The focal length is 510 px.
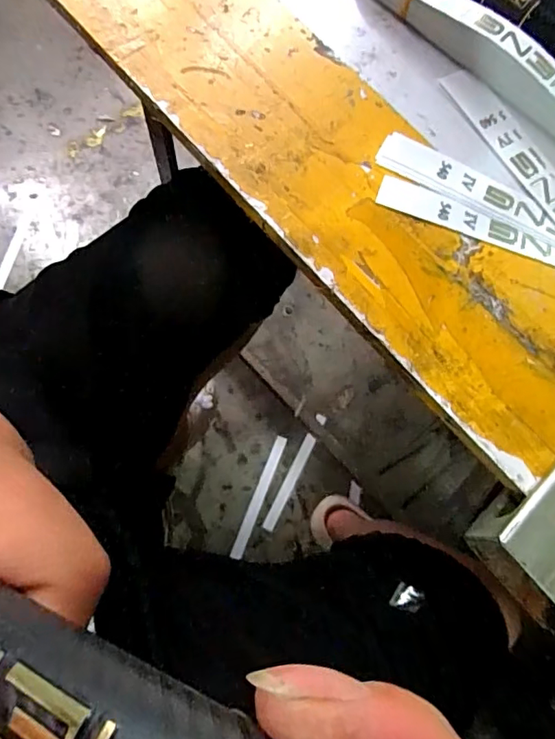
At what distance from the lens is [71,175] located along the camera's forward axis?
103.6 cm

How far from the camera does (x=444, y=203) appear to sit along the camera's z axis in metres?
0.277

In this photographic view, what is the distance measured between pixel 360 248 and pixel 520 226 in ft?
0.318

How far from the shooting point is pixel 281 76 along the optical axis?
286 millimetres

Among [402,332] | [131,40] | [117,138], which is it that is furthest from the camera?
[117,138]

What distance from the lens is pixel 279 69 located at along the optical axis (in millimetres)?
286

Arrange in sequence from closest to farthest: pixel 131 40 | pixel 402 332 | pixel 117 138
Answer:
1. pixel 402 332
2. pixel 131 40
3. pixel 117 138

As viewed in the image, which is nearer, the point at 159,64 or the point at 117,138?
the point at 159,64

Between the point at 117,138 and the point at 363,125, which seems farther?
the point at 117,138

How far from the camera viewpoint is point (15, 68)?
1.124 metres

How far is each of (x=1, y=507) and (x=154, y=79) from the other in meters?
0.258

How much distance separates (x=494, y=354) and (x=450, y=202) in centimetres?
9.1

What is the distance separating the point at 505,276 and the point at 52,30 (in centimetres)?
127.4

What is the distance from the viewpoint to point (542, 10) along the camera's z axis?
0.292m

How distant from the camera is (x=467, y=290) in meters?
0.265

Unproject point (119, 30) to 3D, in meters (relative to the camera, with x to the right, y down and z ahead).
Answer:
(-0.093, -0.202, 0.284)

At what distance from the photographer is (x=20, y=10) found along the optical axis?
109.3 centimetres

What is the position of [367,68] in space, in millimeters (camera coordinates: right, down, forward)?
(56, -187, 292)

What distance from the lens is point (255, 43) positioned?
289 mm

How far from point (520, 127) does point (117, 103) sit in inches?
40.90

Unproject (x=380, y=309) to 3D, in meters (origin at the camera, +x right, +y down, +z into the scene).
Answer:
(0.054, -0.032, 0.258)

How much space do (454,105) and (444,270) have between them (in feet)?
0.373
